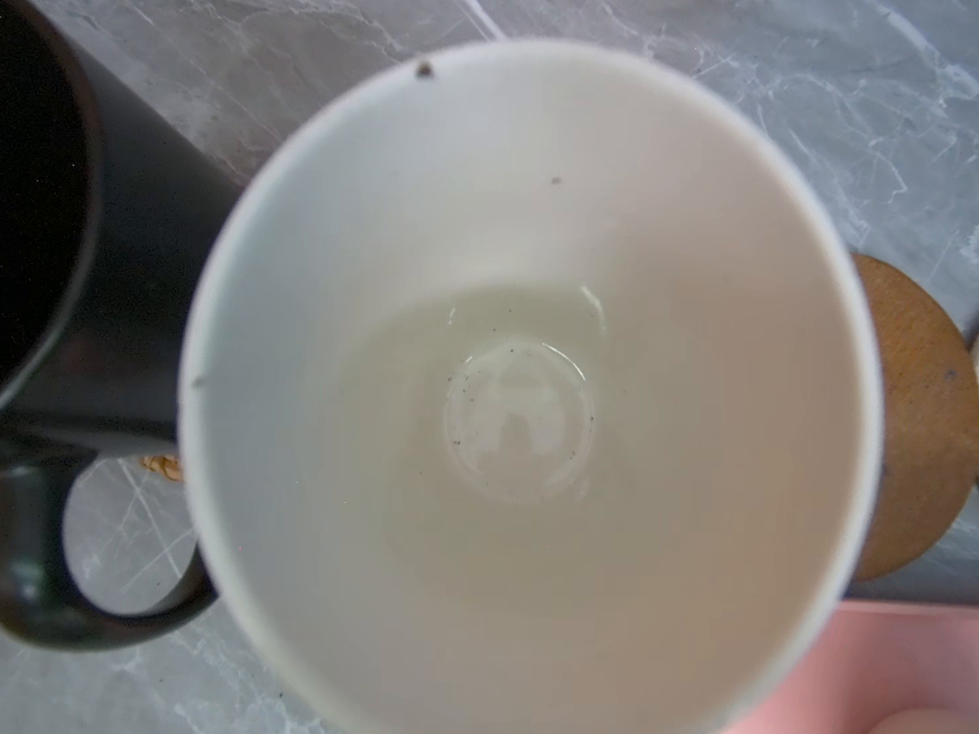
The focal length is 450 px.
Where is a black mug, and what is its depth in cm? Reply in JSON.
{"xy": [58, 314], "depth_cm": 6.9}
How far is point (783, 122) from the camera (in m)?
0.178
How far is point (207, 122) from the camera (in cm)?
18.3
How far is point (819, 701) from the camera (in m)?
0.154
